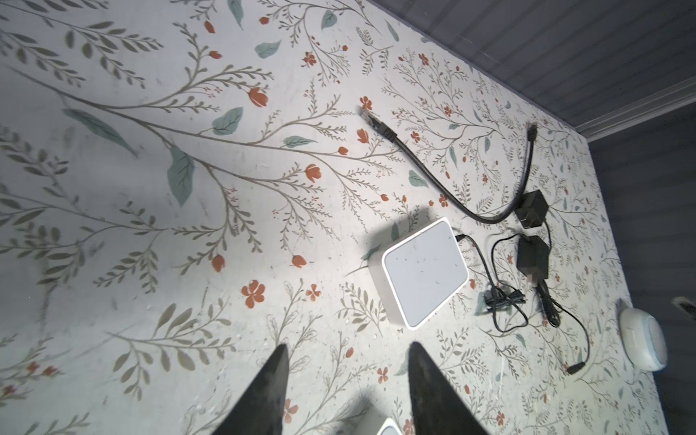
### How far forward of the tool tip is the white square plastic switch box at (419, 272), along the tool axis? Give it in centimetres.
12.1

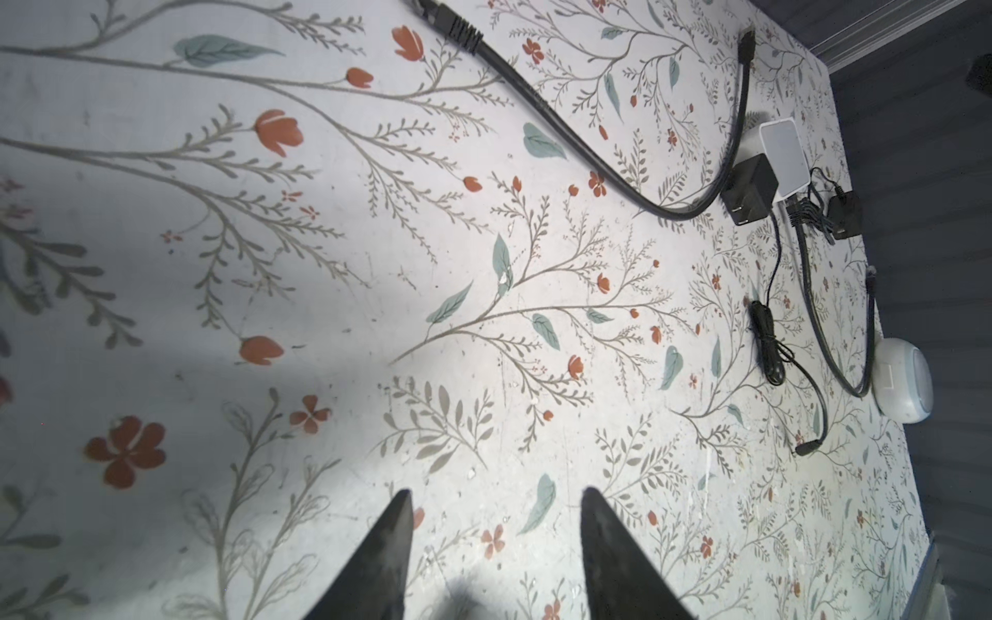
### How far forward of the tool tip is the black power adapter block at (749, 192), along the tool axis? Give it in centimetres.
24.0

